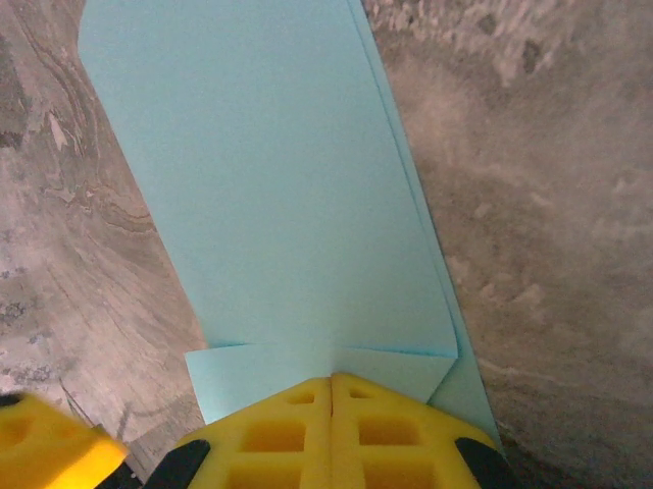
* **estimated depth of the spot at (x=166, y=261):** 0.147 m
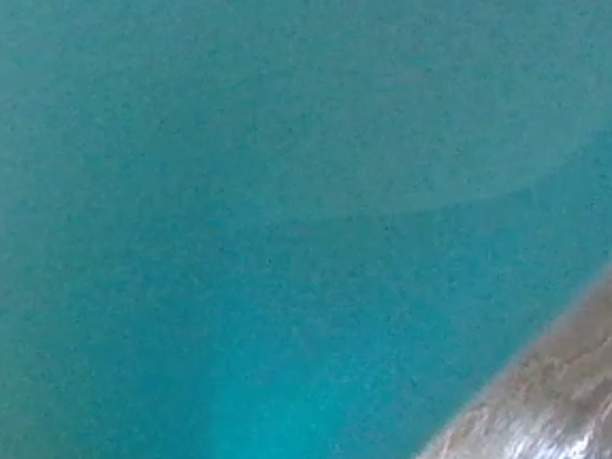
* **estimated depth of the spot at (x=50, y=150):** 0.070 m
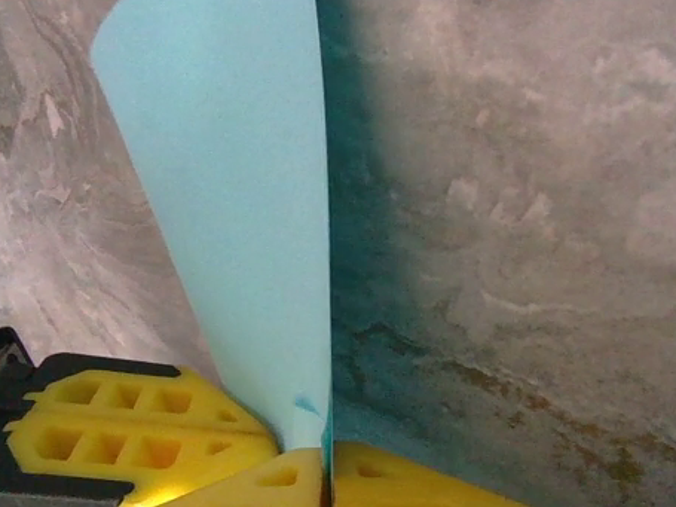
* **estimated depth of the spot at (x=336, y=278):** 0.109 m
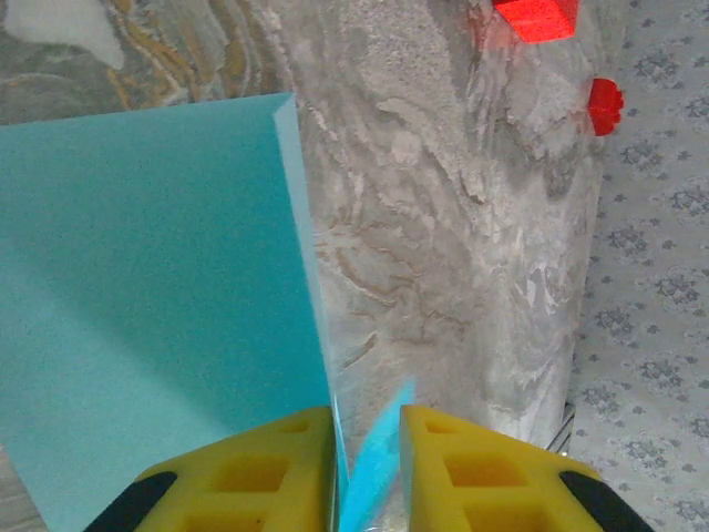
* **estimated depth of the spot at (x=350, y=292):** 0.179 m
